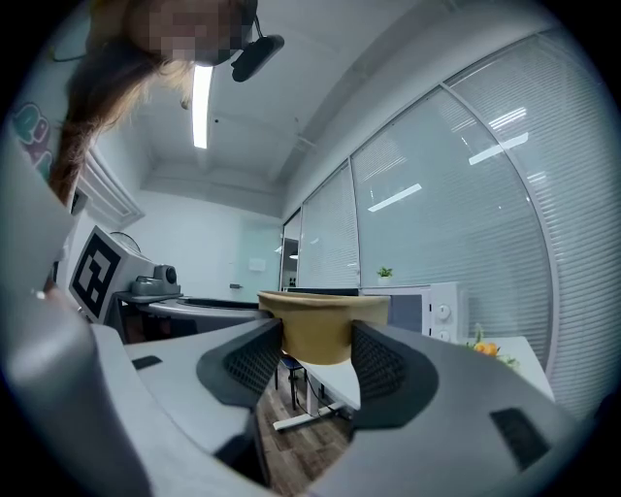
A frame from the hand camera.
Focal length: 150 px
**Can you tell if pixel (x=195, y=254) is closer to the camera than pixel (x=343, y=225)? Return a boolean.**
False

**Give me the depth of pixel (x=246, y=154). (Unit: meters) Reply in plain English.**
The distance between the lens and pixel (x=246, y=154) is 2.35 m.

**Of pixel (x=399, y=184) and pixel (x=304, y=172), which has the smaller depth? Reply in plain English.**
Of pixel (x=399, y=184) and pixel (x=304, y=172), the shallower in depth is pixel (x=399, y=184).

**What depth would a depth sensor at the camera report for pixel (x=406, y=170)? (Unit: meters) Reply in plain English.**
In camera coordinates, pixel (x=406, y=170) has a depth of 0.81 m.

